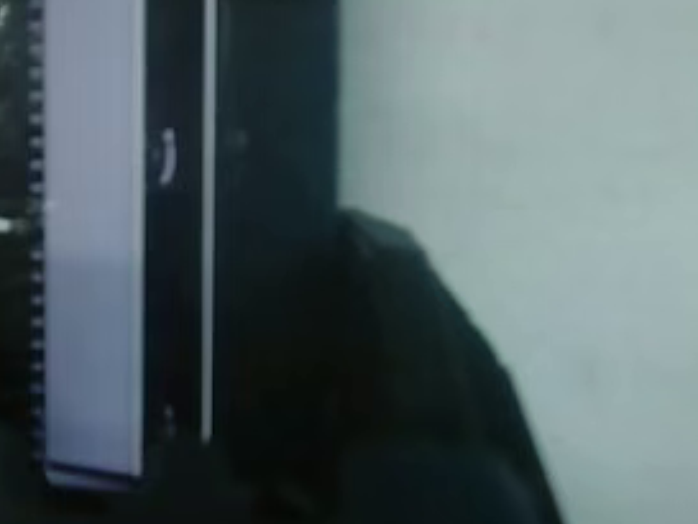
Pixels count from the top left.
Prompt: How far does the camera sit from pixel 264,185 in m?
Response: Close to 0.097 meters.

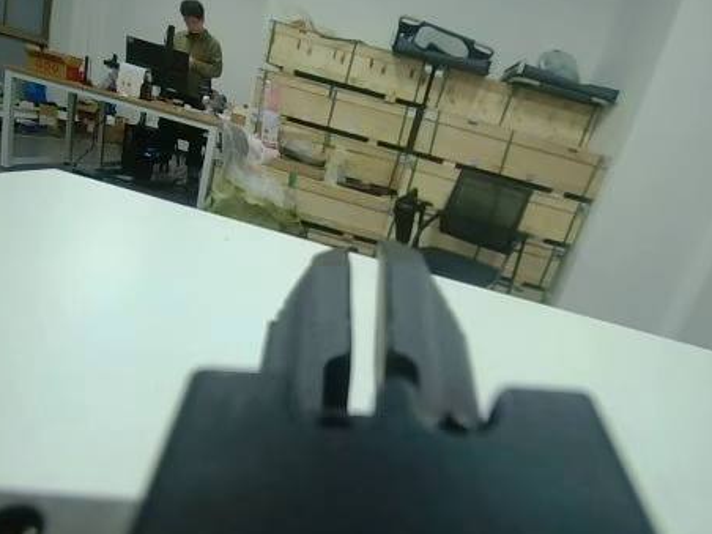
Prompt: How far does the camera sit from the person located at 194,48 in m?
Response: Close to 3.545 meters.

